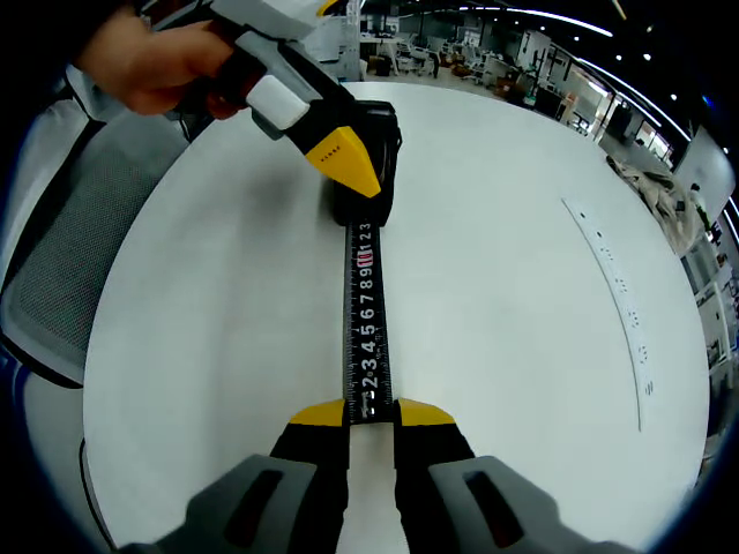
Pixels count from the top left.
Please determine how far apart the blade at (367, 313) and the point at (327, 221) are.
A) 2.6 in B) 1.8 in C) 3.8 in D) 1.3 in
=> C)
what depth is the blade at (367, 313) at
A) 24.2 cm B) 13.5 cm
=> B)
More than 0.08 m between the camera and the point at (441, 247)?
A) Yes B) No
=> A)
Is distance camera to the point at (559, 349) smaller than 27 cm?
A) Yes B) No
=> A)
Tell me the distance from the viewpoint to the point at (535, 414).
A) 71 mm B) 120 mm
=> B)
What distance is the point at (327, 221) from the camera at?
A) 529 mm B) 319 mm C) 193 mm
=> C)
